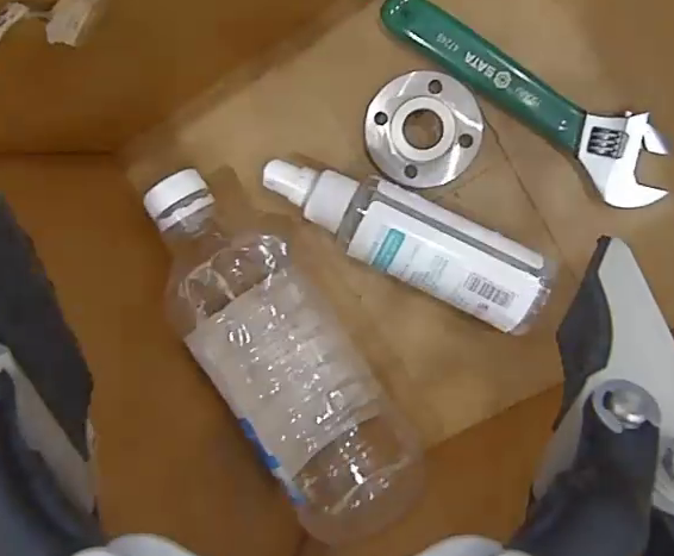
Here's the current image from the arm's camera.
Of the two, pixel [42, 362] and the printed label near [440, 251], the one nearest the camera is pixel [42, 362].
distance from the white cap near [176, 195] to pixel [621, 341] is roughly 8.3 inches
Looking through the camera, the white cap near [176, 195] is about 10.3 inches away.
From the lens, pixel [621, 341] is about 3.9 inches away.
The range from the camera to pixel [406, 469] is 10.1 inches.
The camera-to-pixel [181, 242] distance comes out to 10.4 inches.
